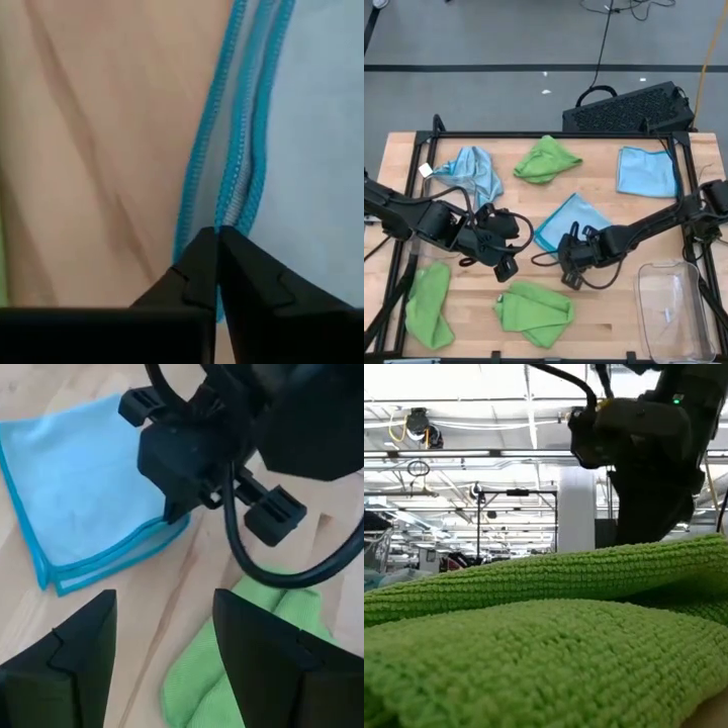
> Operator question: how far should I jog the arm left/right and up/down to center on the green towel near 200,678 in inches? Format: JSON Positive means right and up.
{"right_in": 2.0, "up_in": -6.7}
> By how much should the gripper move forward to bring its tips level with the green towel near 200,678 in inches? Format: JSON
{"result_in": 6.2}
